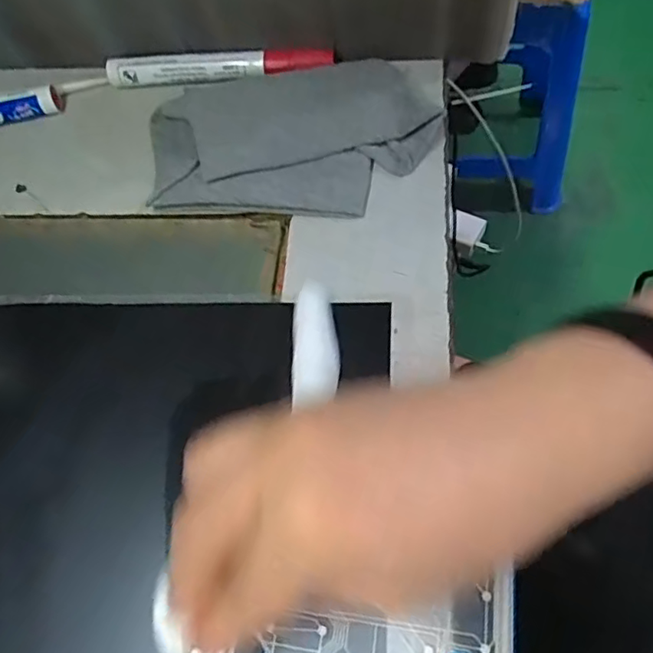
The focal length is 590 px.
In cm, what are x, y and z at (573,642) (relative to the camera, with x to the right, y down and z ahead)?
(16.2, 20.8, 38.9)

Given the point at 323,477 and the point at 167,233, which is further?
the point at 167,233

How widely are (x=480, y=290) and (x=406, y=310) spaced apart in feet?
3.150

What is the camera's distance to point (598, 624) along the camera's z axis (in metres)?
0.389

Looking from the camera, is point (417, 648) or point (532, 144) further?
point (532, 144)

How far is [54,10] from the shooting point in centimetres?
34.7

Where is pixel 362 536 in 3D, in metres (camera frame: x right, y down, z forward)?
(0.010, 0.059, 0.166)

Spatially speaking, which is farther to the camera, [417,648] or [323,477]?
[417,648]

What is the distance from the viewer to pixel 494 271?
3.936ft

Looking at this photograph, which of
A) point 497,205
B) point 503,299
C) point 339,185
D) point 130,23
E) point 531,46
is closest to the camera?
point 339,185

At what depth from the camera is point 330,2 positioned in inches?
12.75

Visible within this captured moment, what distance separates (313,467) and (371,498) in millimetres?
18

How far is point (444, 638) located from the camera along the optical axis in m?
0.207

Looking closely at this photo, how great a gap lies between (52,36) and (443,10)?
23.5cm

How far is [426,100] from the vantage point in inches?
12.94

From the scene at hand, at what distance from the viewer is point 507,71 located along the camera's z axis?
3.624 feet

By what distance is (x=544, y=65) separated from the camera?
3.558 feet

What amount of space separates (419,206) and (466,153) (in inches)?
39.52

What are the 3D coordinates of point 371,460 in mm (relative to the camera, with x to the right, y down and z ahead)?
(13, 39, 173)

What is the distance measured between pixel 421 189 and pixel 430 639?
210mm

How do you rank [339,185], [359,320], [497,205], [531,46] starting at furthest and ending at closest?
1. [497,205]
2. [531,46]
3. [339,185]
4. [359,320]

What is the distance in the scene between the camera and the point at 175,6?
0.337 m

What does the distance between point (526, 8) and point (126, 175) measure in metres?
0.904
